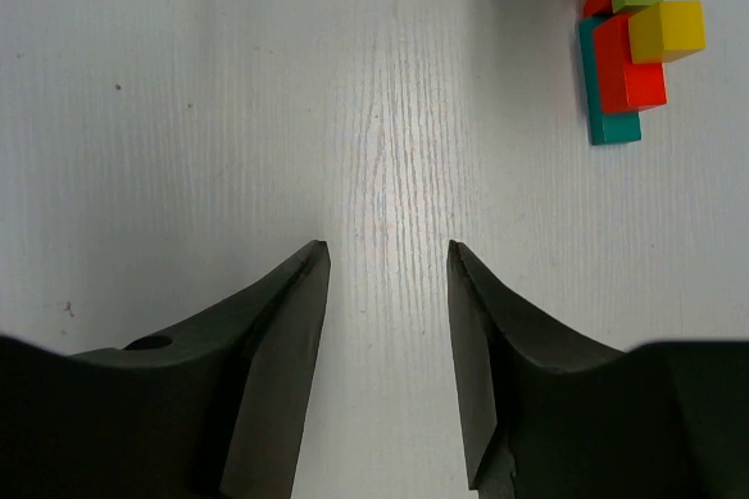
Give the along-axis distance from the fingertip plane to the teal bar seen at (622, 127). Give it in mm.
136
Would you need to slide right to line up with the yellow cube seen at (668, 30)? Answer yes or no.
yes
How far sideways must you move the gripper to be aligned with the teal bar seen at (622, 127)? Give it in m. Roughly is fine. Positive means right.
0.13
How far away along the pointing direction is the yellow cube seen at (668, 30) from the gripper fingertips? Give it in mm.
137
